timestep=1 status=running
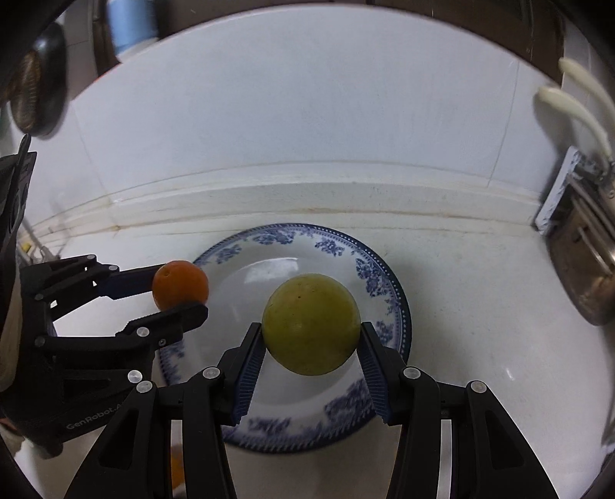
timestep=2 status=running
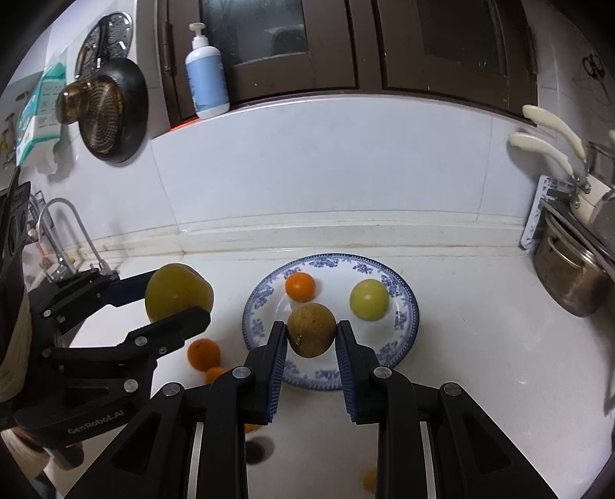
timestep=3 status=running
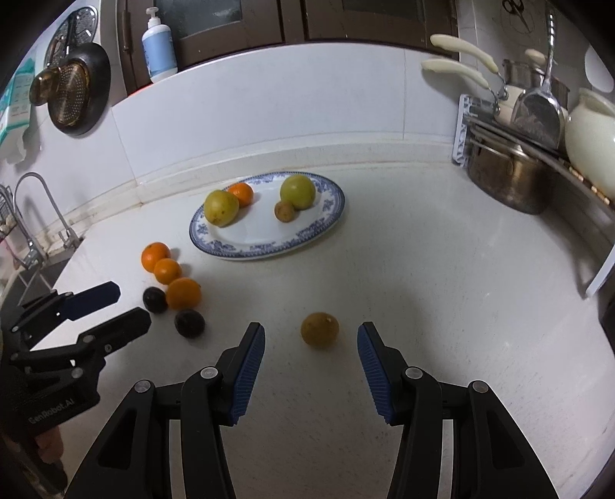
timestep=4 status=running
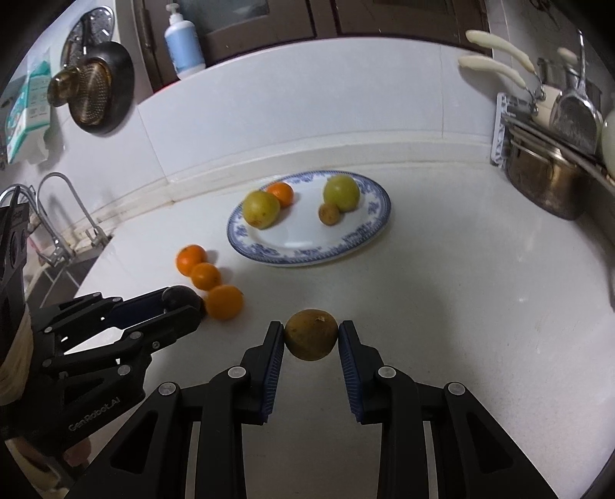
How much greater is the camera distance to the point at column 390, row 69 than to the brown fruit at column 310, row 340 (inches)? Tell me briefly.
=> Looks like 7 inches.
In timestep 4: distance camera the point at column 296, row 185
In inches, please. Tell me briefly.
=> About 14 inches.
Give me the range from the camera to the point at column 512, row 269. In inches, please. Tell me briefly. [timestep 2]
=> Maybe 12 inches.
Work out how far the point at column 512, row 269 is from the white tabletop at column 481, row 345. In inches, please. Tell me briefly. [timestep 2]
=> Somewhere around 8 inches.
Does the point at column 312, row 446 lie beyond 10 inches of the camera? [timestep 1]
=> nope
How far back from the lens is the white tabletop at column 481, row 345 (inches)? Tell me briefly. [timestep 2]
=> About 9 inches from the camera.
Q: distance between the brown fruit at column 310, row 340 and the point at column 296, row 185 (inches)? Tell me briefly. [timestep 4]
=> Close to 12 inches.
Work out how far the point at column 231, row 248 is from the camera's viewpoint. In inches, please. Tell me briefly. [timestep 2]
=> Estimated at 17 inches.
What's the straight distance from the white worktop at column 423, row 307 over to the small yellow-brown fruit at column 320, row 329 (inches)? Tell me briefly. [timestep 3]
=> ~4 inches
